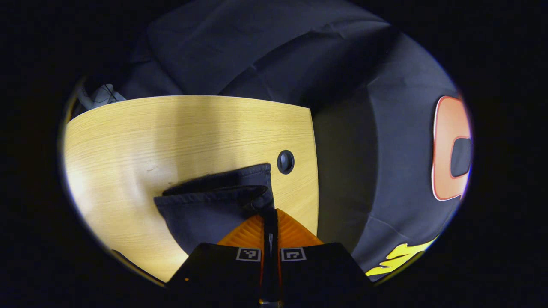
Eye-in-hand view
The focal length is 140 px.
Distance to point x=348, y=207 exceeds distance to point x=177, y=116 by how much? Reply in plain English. By about 153 mm.
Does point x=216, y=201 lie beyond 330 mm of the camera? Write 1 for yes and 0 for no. 0
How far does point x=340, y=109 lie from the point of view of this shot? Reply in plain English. Depth: 258 mm.
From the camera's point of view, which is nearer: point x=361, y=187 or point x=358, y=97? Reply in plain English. Point x=358, y=97 is nearer.
